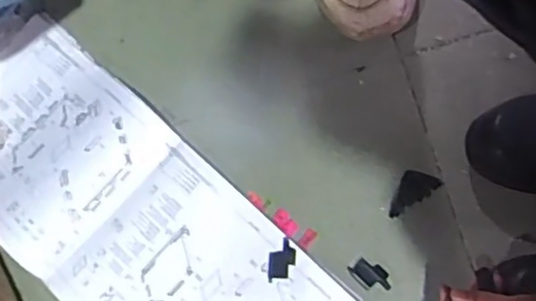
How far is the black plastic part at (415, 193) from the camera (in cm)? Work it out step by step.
Edges: (388, 215), (442, 181)
Real size ≈ 6.8 cm
Apparent size = √((442 - 388)² + (215 - 181)²) = 64 px
Focal length ≈ 660 px
Depth = focal length × real size / apparent size = 660 × 6.8 / 64 = 70.1 cm
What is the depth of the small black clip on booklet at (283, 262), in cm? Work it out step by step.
Edges: (284, 237), (281, 279)
Real size ≈ 4.3 cm
Apparent size = √((284 - 281)² + (279 - 237)²) = 42 px
Depth = focal length × real size / apparent size = 660 × 4.3 / 42 = 67.6 cm
